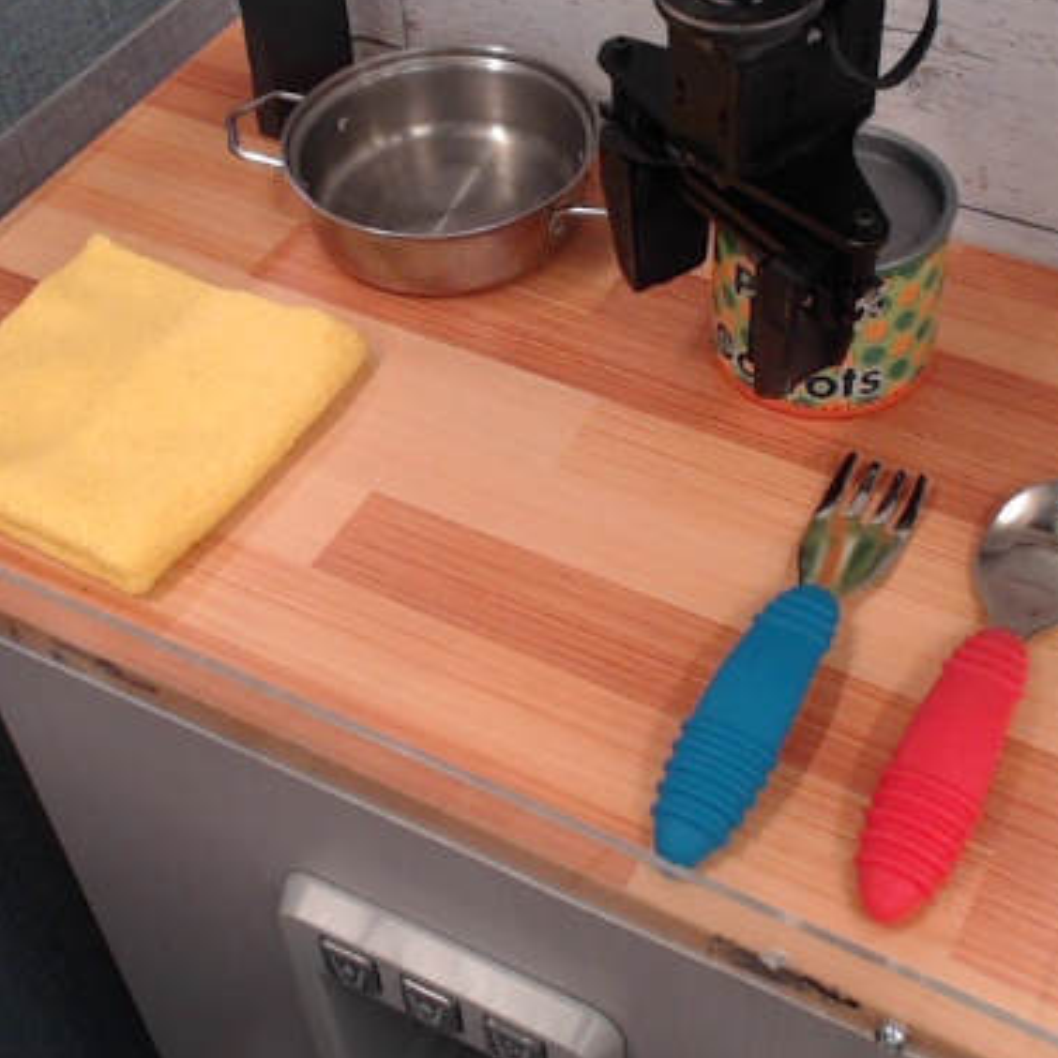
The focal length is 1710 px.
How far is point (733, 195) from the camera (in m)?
0.433
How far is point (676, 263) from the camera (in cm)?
48.3
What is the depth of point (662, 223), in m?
0.468
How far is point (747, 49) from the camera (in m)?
0.383
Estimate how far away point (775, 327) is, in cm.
42.3
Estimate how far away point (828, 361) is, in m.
0.451
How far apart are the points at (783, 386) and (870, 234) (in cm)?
5.8
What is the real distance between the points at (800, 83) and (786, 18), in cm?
2.8
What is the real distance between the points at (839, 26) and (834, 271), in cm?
5.7
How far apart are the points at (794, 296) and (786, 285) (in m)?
0.003
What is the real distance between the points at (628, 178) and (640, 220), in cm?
1.7
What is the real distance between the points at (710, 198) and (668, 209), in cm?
3.1
